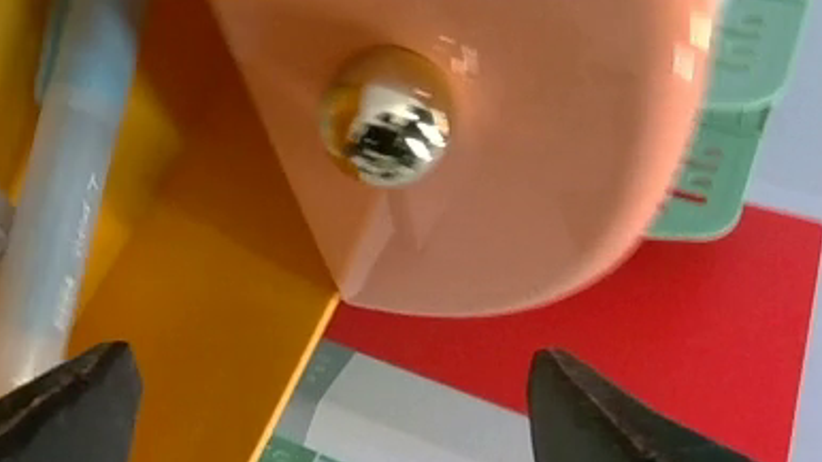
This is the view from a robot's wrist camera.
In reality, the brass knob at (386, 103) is 2.1 cm wide.
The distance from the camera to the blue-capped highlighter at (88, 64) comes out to 19.6 cm.
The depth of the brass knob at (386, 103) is 13.2 cm.
